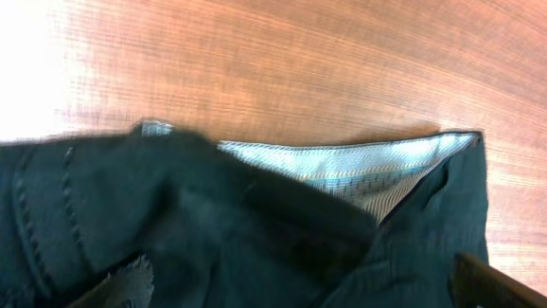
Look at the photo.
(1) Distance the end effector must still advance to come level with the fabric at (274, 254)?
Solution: 2.9in
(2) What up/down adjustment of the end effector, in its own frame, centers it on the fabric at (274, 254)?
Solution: down by 2.5in
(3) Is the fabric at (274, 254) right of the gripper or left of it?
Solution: left
